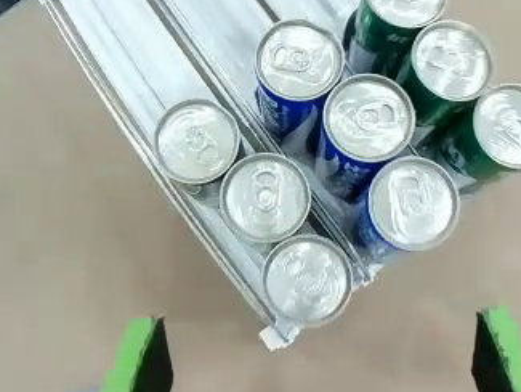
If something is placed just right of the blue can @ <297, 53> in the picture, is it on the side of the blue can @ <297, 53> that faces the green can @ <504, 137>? yes
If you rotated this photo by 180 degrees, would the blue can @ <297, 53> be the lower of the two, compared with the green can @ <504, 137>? yes
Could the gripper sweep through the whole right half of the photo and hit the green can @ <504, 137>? yes
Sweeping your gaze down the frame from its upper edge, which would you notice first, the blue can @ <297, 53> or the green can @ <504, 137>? the blue can
